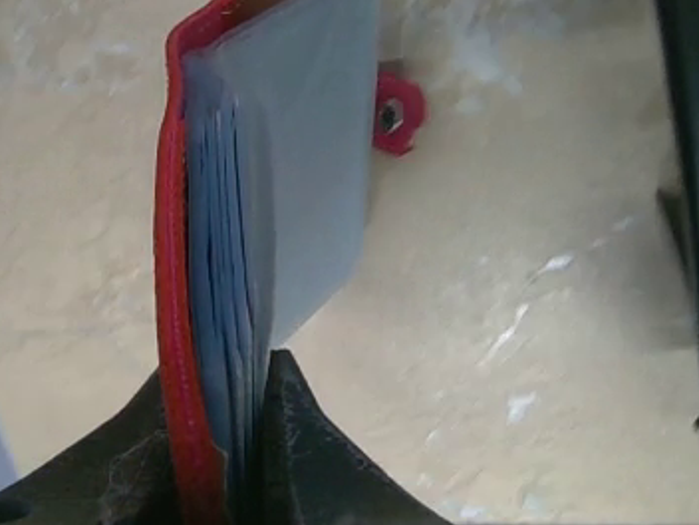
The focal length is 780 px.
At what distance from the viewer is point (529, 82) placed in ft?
0.701

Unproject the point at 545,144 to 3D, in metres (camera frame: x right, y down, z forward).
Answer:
(0.054, -0.033, 0.219)

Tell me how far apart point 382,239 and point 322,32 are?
91mm

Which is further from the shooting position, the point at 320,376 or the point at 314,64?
the point at 320,376

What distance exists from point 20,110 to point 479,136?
15.5cm

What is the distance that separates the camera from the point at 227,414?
9.6 cm

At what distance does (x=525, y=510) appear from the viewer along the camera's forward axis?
0.269 metres

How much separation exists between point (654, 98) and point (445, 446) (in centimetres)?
12.9

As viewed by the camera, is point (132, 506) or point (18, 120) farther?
point (18, 120)

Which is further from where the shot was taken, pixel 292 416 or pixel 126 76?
pixel 126 76

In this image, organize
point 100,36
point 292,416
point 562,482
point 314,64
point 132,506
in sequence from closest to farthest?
point 132,506
point 292,416
point 314,64
point 100,36
point 562,482

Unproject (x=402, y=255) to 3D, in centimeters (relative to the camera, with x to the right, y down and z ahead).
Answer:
(1.6, -0.2, 24.3)

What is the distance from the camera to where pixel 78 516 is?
7.0cm

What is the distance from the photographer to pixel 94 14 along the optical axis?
0.235m

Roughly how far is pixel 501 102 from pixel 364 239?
5.9 cm

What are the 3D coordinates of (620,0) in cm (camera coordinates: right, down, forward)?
(6.9, -6.7, 20.1)

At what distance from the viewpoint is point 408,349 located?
256 mm

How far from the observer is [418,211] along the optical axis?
23.6cm

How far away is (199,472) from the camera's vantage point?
0.288 feet

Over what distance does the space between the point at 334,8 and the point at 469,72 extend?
0.201 feet

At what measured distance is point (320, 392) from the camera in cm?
27.1

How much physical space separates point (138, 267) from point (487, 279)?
0.395ft

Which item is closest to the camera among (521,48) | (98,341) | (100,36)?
(521,48)
